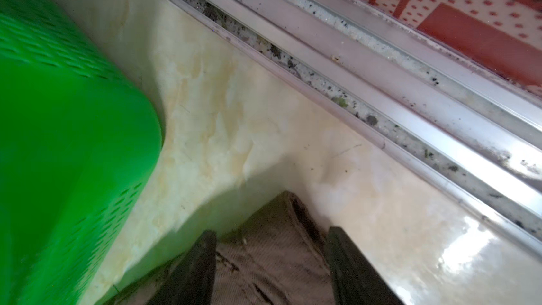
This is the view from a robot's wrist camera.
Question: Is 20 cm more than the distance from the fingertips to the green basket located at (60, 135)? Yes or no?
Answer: yes

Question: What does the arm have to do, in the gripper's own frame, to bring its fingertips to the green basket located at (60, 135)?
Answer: left: 8.2 cm, then up: 4.7 cm, then forward: 1.0 cm

